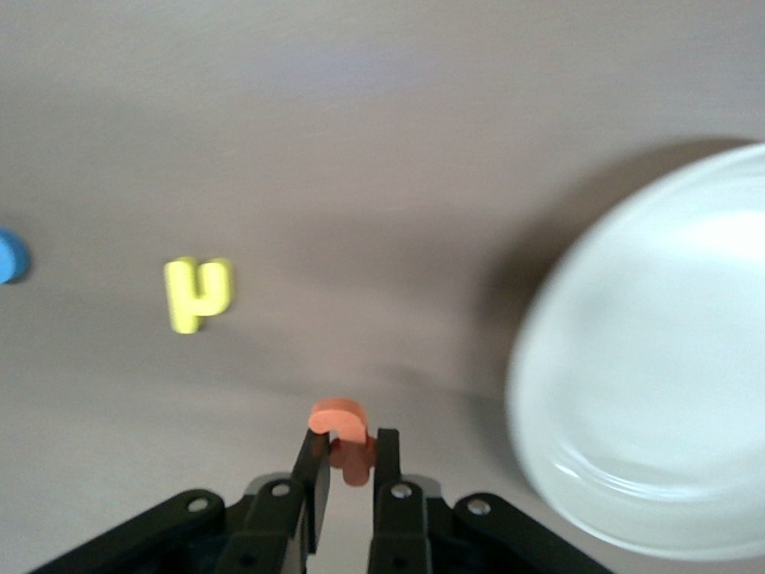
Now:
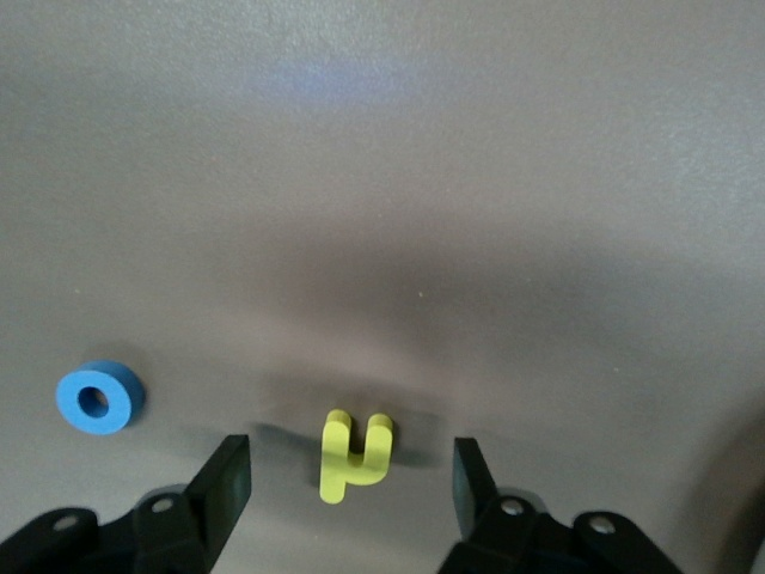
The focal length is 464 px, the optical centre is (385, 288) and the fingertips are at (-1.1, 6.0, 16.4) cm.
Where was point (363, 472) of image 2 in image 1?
[207, 306]
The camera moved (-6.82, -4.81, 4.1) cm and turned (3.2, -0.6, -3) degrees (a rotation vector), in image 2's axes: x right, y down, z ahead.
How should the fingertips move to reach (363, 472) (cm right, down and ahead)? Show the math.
In image 1: (207, 306)
Lens distortion: small
Corrected for the turn = (207, 306) rotated by (-3.2, 0.6, 3) degrees = (211, 323)
Disparity in x = 211 - 363 = -152 px
Pixels from centre = 211 - 385 = -174 px
Depth = (focal length * move right - pixels from centre * move ahead) / disparity = (464 * (-6.82) - (-174) * 4.1) / (-152) = (-3164.48 - (-713.4)) / (-152) = -2451.08 / (-152) = 16.1 cm
Right of the camera = (x - centre x) * depth / focal length = (363 - 385) * 16.1 / 464 = -0.8 cm
Down from the camera = (y - centre y) * depth / focal length = (472 - 288) * 16.1 / 464 = 6.4 cm
From the fingertips = (right, down, depth) - fingertips = (-0.8, 6.4, 16.1) - (-1.1, 6.0, 16.4) = (0.3, 0.4, -0.3) cm
Is that point where the fingertips would close? yes
